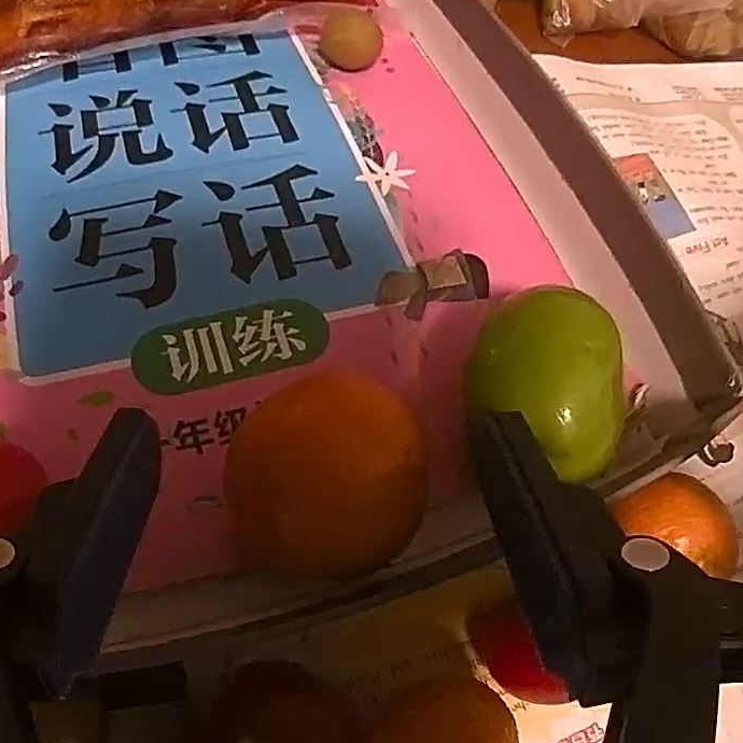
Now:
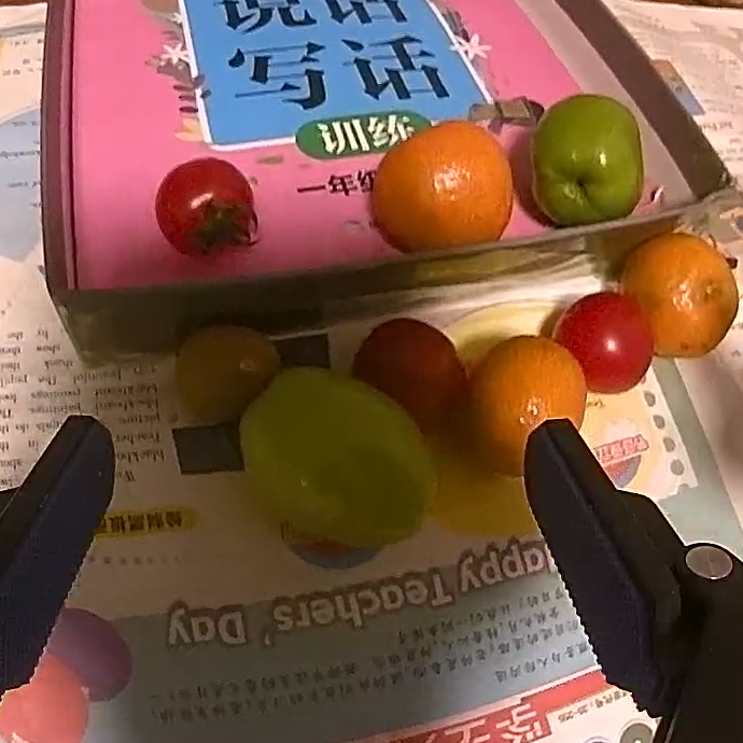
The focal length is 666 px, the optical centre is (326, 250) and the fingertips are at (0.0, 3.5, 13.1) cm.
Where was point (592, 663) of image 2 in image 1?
out of view
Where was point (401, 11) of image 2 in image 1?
[291, 123]
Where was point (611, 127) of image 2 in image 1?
[576, 361]
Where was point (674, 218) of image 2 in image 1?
[664, 454]
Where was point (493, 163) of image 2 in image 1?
[396, 432]
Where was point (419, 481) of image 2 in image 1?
out of view
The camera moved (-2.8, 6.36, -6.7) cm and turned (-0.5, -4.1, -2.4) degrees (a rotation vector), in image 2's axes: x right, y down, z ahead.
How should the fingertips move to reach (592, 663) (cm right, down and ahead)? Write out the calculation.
Same point in image 1: out of view, so can't triangulate
Depth by eye: about 14.7 cm
Right of the camera: about 7.3 cm
Down from the camera: about 11.4 cm
From the fingertips = (right, down, depth) - fingertips = (7.3, 11.4, 14.7) - (0.0, 3.5, 13.1) = (7.3, 7.9, 1.6) cm
Between the fingers? no
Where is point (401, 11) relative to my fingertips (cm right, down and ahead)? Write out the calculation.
Same point in image 1: (291, 123)
Lens distortion: too large to triangulate
Depth by eye: about 28.5 cm
Right of the camera: about 3.4 cm
Down from the camera: about -10.8 cm
From the fingertips = (right, down, depth) - fingertips = (3.4, -10.8, 28.5) - (0.0, 3.5, 13.1) = (3.4, -14.3, 15.4) cm
Between the fingers? no
